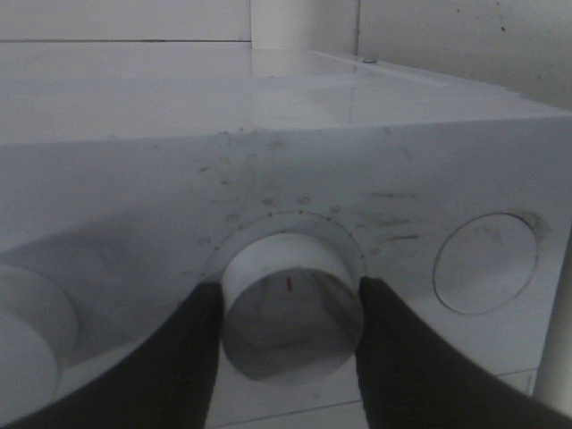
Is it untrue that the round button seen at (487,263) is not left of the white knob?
no
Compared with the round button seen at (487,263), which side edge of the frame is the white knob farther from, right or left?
right
